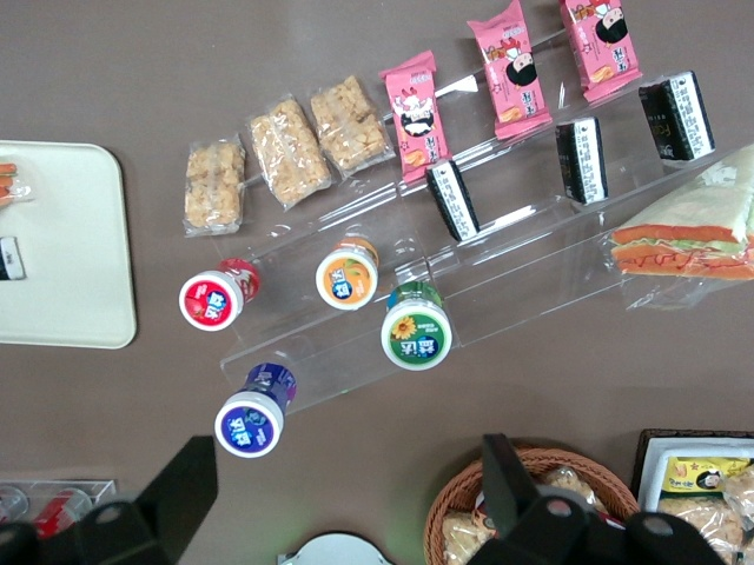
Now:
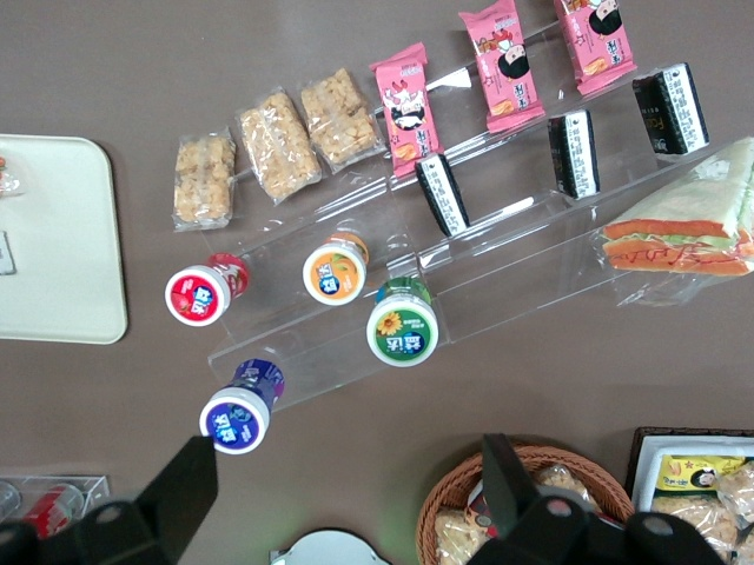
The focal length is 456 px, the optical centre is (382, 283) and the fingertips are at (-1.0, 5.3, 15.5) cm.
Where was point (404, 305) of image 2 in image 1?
[418, 310]
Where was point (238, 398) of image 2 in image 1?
[253, 402]
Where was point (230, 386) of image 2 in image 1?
[244, 390]
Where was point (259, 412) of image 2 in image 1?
[274, 416]
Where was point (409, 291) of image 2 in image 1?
[420, 295]
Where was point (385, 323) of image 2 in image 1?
[400, 327]
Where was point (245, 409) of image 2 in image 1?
[260, 412]
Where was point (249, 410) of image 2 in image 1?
[264, 413]
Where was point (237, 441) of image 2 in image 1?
[252, 445]
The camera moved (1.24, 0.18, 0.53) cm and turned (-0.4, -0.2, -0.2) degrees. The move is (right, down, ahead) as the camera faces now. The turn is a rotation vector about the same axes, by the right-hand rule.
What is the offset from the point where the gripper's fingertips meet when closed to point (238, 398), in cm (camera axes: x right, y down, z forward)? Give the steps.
Same point in image 1: (253, 402)
Lens distortion: small
Without the rotation = (253, 402) rotated by (0.4, 0.2, 0.2) degrees = (255, 398)
Parallax in x = 255 - 238 = 17 px
Pixels from centre = 255 - 382 = -127 px
Depth = (focal length × move right - pixels from centre × move ahead) / parallax = (456 × 1.24 - (-127) × 0.53) / 17 = (565.44 - (-67.31)) / 17 = 632.75 / 17 = 37.2 cm
Right of the camera = (x - centre x) × depth / focal length = (238 - 382) × 37.2 / 456 = -11.7 cm
Down from the camera = (y - centre y) × depth / focal length = (398 - 283) × 37.2 / 456 = 9.4 cm
Offset = (right, down, depth) - fingertips = (-11.7, 9.4, 37.2) - (-1.0, 5.3, 15.5) = (-10.7, 4.1, 21.7) cm
Between the fingers? no
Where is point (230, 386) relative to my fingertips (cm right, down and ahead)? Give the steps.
Same point in image 1: (244, 390)
Lens distortion: small
Without the rotation = (244, 390) rotated by (0.4, 0.2, 0.2) degrees = (246, 386)
Parallax in x = 246 - 230 = 16 px
Pixels from centre = 246 - 382 = -136 px
Depth = (focal length × move right - pixels from centre × move ahead) / parallax = (456 × 1.24 - (-136) × 0.53) / 16 = (565.44 - (-72.08)) / 16 = 637.52 / 16 = 39.8 cm
Right of the camera ≈ -13.4 cm
Down from the camera ≈ 9.1 cm
Offset = (right, down, depth) - fingertips = (-13.4, 9.1, 39.8) - (-1.0, 5.3, 15.5) = (-12.4, 3.8, 24.3) cm
Between the fingers? no
